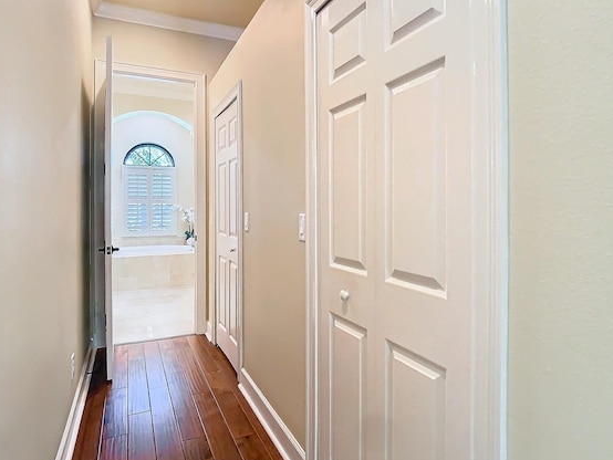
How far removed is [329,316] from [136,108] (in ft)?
19.7

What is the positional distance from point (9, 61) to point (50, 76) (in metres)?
0.60

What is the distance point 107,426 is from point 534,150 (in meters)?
2.46

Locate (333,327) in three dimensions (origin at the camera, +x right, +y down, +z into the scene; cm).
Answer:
(10, 38, 144)

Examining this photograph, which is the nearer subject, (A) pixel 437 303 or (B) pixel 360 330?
(A) pixel 437 303

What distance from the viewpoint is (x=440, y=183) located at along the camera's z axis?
92 centimetres

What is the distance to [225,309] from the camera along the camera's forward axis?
3.01 meters

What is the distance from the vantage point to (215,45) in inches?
139

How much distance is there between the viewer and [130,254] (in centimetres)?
557

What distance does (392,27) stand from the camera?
42.0 inches

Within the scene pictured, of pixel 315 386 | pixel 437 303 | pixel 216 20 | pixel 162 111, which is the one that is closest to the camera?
pixel 437 303

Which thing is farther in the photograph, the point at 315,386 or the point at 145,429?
the point at 145,429

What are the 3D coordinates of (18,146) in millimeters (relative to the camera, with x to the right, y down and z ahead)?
(-881, -256, 1123)

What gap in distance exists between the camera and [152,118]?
6.58 meters

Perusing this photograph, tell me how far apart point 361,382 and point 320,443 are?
47cm

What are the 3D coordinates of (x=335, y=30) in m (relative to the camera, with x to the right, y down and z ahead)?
(0.11, -0.75, 1.37)

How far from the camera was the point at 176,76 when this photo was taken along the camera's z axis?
339cm

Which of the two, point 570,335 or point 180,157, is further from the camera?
point 180,157

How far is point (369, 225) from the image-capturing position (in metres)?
1.20

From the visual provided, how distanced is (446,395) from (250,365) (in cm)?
168

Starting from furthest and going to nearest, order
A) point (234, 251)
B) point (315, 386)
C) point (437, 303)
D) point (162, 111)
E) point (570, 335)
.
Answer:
point (162, 111)
point (234, 251)
point (315, 386)
point (437, 303)
point (570, 335)

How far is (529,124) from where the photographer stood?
0.72m

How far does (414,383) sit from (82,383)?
2.33 meters
